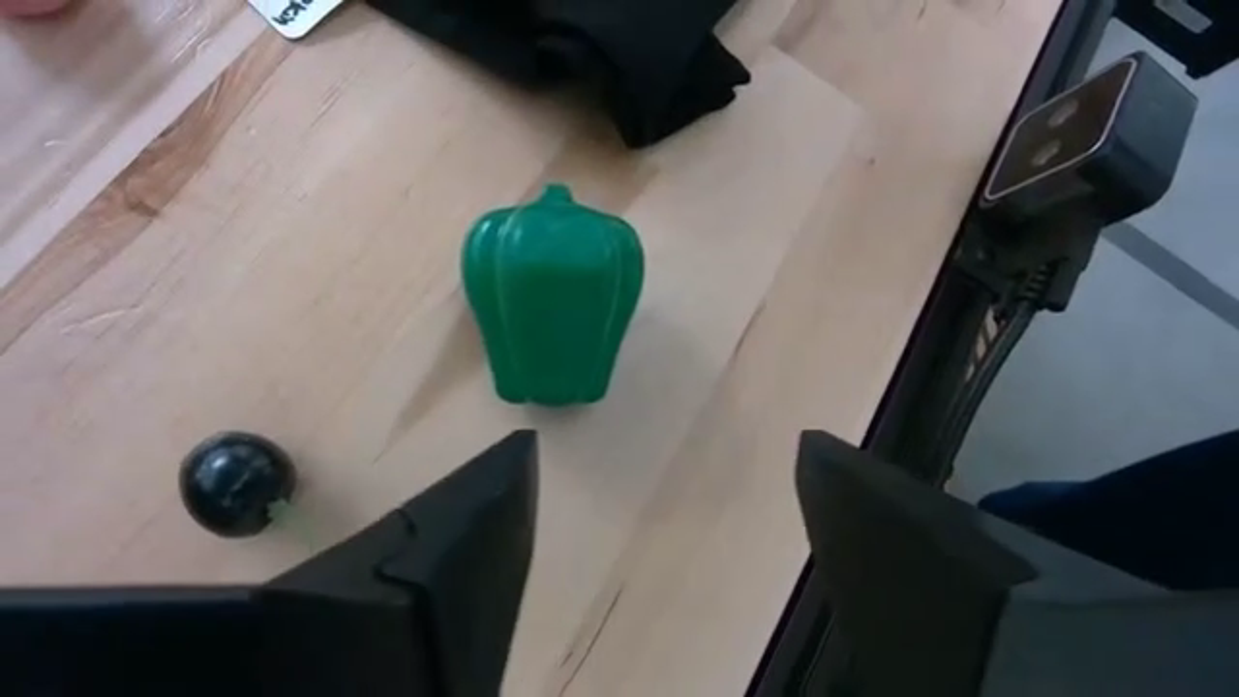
grip width for the green toy pepper: 4 centimetres.
foreground pick, the small dark berry vs the black frame rail: The small dark berry.
the green toy pepper z distance from camera: 15 centimetres.
